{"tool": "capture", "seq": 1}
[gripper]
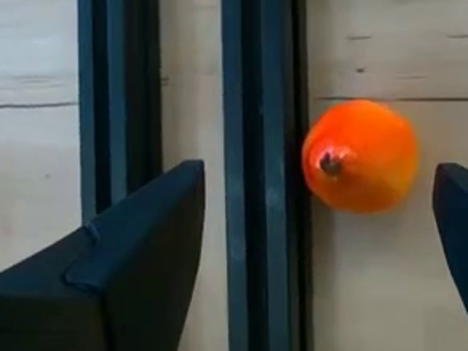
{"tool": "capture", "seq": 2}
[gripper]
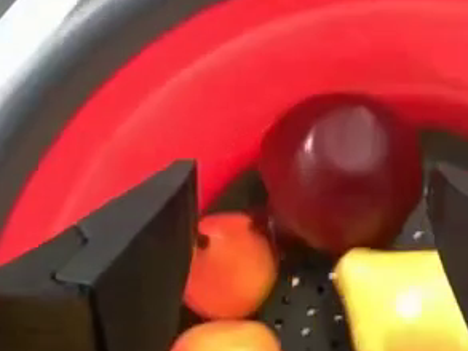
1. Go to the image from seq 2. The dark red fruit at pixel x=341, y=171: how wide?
Probably around 4.6 cm.
